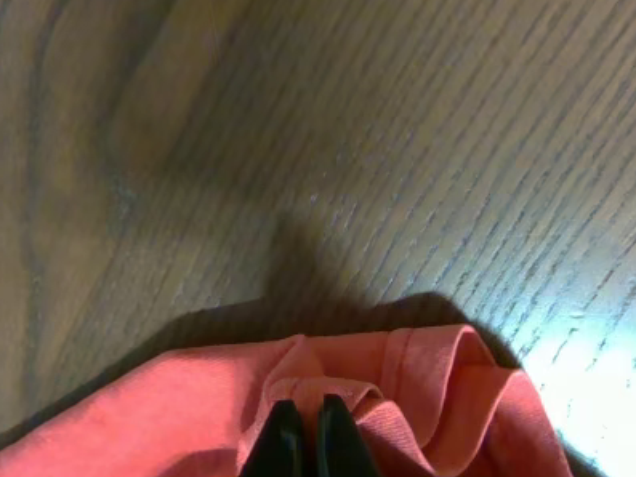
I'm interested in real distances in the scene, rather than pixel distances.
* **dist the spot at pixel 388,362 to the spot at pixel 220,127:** 3.0 in
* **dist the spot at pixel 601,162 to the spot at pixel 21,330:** 6.7 in
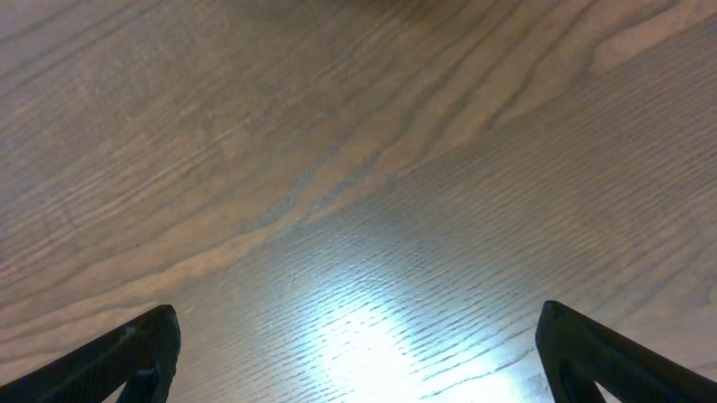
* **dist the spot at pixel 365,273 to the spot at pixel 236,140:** 5.4 in
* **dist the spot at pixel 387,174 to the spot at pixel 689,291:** 8.9 in
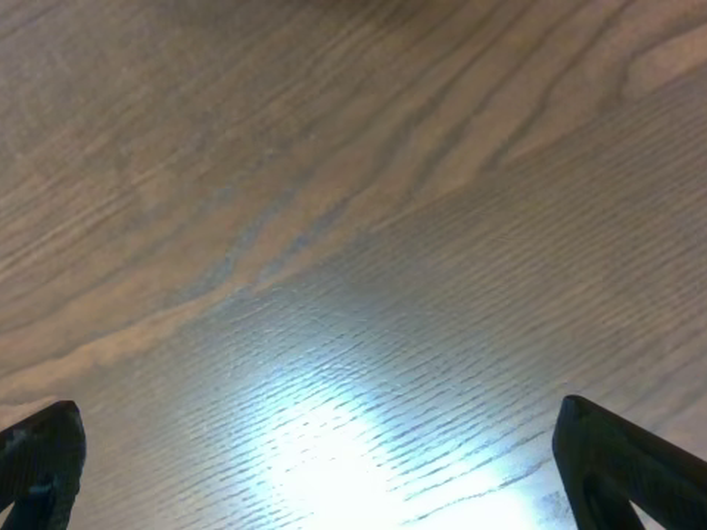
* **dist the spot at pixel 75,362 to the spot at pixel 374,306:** 7.2 in
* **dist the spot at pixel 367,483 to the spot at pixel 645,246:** 7.9 in
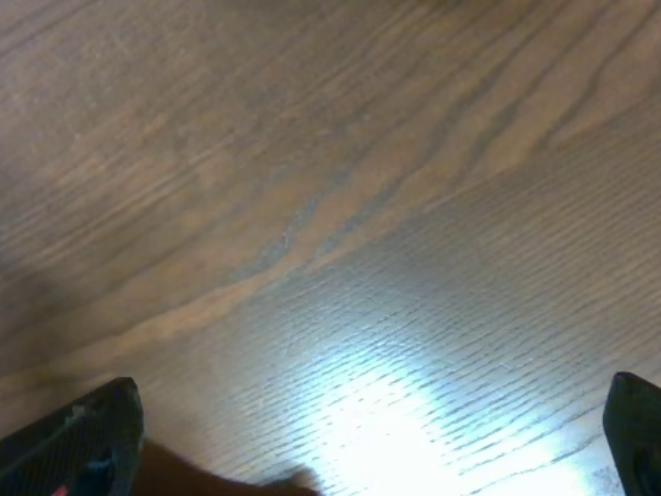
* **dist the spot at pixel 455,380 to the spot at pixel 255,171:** 6.5 in
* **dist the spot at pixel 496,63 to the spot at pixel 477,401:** 7.4 in
